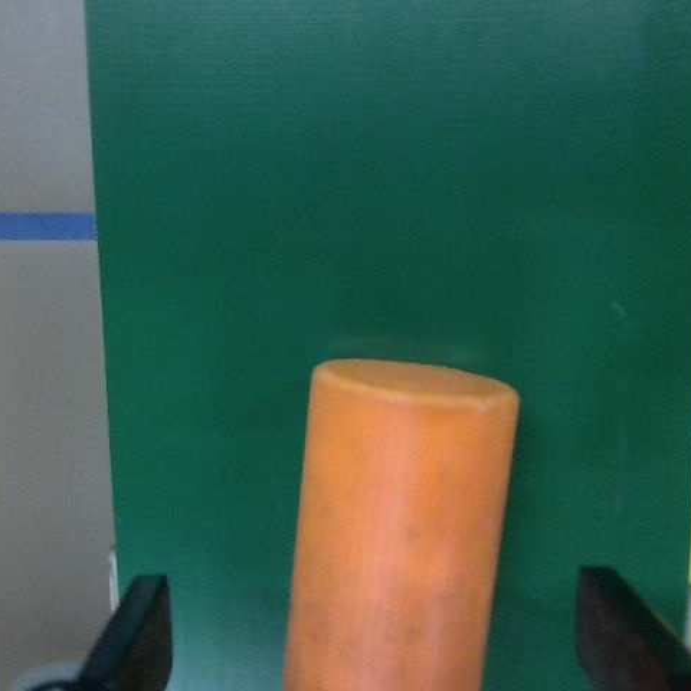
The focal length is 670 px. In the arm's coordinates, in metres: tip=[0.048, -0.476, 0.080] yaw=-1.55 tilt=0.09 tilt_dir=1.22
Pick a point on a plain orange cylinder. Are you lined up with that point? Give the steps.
Plain orange cylinder: pixel (408, 449)
Spot straight below the gripper: (368, 586)
Error right in the image ≈ 0.009 m
Error up in the image ≈ 0.038 m
Image right, in the arm's axes = (cos(yaw), sin(yaw)) = (cos(-1.55), sin(-1.55)) = (0.021, -1.000)
Image up, in the arm's axes = (-sin(yaw), cos(yaw)) = (1.000, 0.021)
Move = error right * image right + error up * image up = 0.009 * (0.021, -1.000) + 0.038 * (1.000, 0.021) = (0.038, -0.008) m
Target = tip + move = (0.048, -0.476) + (0.038, -0.008) = (0.086, -0.484) m
Length of the move = sqrt(0.038^2 + (-0.008)^2) = 0.039 m
Lined up (within 0.02 m)? 0.039 >= 0.02, so no
